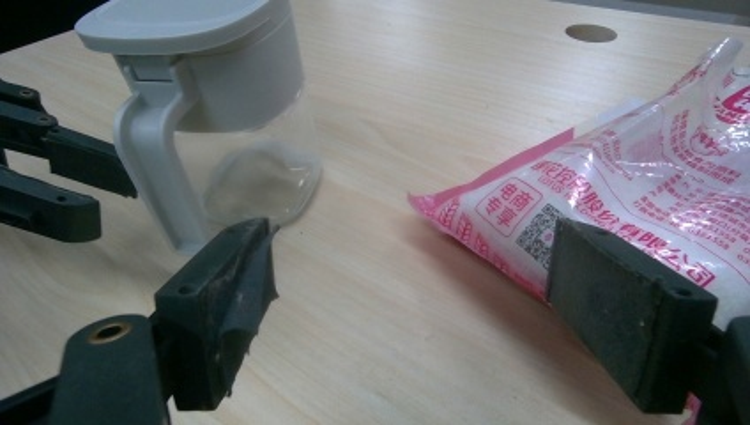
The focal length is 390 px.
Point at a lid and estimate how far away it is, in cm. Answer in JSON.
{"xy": [131, 27], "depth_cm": 15.0}
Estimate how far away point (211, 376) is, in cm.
6.4
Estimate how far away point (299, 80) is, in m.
0.195
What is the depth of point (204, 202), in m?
0.247
